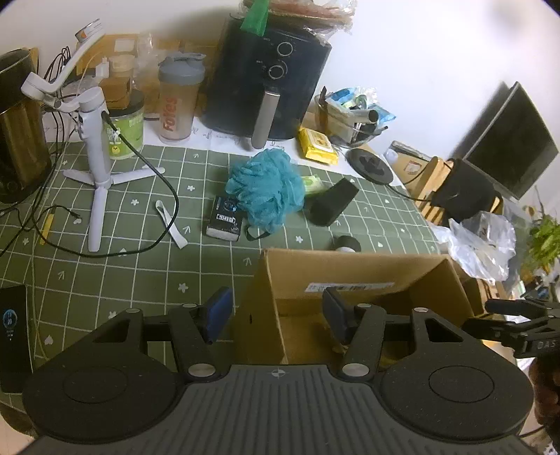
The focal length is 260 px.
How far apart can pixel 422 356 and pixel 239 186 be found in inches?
14.44

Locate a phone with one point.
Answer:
(12, 329)

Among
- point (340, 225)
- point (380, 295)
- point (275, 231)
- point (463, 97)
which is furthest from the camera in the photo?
point (463, 97)

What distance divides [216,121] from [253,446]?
24.50 inches

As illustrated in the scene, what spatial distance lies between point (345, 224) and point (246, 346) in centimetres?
34.8

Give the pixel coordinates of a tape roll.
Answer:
[347,243]

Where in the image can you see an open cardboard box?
[354, 270]

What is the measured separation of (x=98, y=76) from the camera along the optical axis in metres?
0.497

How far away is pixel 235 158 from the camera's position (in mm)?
544

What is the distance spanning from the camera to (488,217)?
636mm

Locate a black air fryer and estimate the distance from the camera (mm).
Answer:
(266, 91), 462 mm

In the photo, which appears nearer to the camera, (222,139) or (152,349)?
(152,349)

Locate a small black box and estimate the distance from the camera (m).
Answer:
(226, 219), 0.397 m

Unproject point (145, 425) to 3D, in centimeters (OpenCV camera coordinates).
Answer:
(-2.7, 4.0, 3.7)

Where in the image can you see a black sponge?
(333, 207)

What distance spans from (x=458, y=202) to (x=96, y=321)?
0.981 m

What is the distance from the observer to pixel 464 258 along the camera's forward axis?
26.19 inches

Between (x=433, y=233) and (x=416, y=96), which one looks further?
(x=416, y=96)

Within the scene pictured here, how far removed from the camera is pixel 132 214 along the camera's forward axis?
14.87 inches

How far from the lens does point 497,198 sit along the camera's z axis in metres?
0.710

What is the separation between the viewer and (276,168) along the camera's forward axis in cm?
40.3

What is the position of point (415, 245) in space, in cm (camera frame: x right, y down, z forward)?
(33.5, 2.8, 56.9)

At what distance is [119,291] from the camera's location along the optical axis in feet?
0.992
